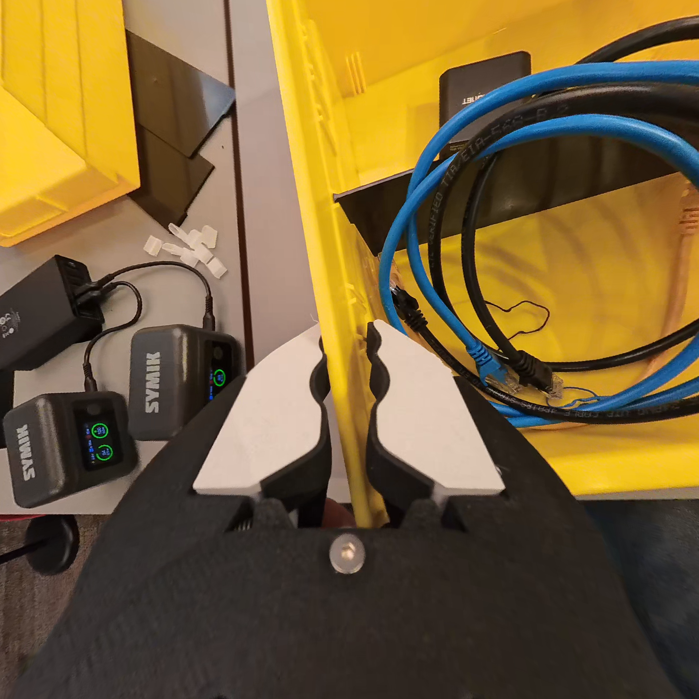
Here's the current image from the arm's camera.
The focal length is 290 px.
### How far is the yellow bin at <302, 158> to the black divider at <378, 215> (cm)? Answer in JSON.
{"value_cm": 5.0}

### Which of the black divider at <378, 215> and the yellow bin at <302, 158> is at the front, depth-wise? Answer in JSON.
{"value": "yellow bin"}

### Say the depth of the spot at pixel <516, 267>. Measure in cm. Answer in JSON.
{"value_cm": 18.3}

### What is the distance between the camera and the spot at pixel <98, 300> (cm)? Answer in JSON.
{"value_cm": 27.6}

